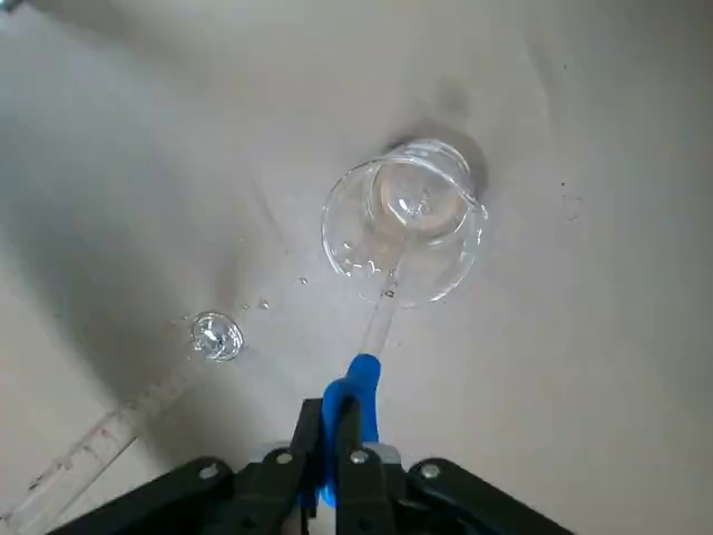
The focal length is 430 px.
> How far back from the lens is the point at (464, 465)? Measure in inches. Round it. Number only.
18
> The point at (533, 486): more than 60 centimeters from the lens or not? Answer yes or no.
No.
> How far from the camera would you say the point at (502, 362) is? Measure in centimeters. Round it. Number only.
39
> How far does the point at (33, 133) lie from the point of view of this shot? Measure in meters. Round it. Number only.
0.43
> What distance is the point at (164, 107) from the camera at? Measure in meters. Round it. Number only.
0.38
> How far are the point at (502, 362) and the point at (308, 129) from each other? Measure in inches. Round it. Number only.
11
